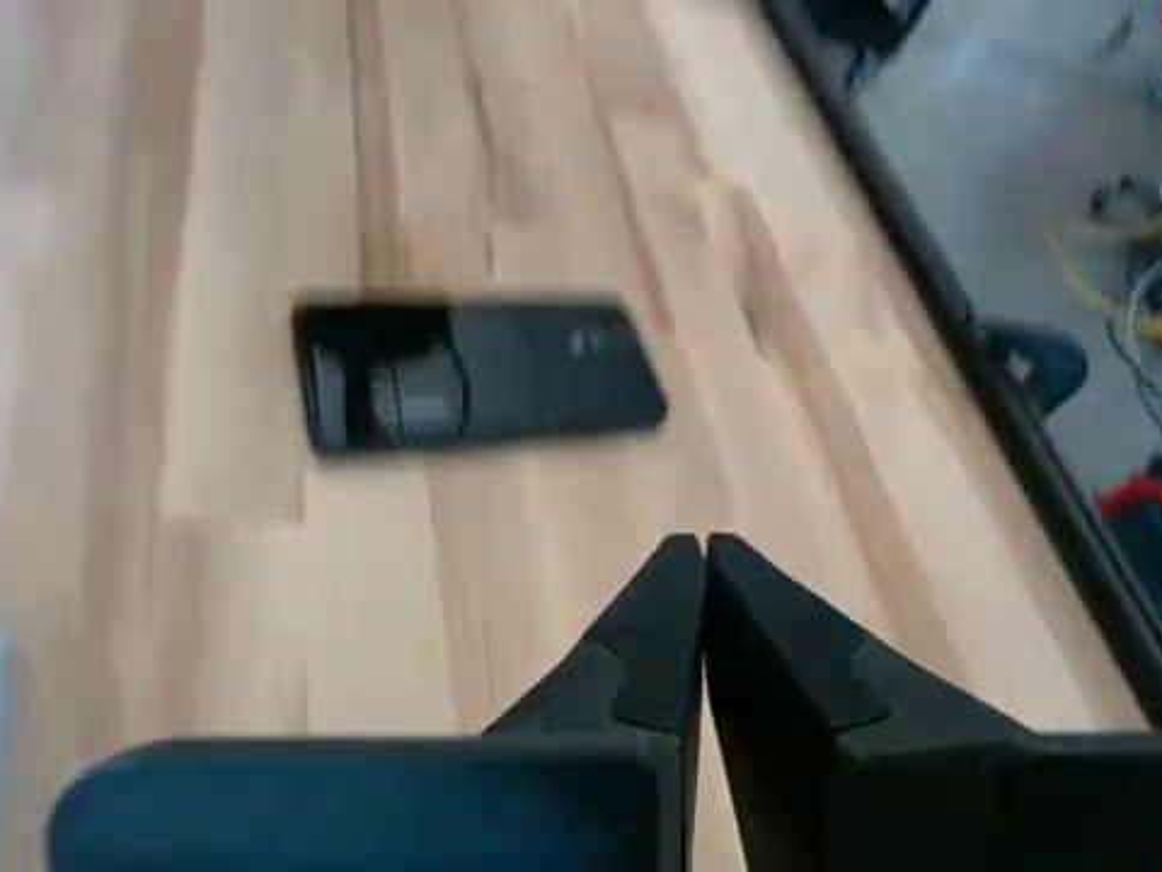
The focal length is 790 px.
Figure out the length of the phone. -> 0.153m, roughly.
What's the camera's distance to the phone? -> Approximately 0.329m.
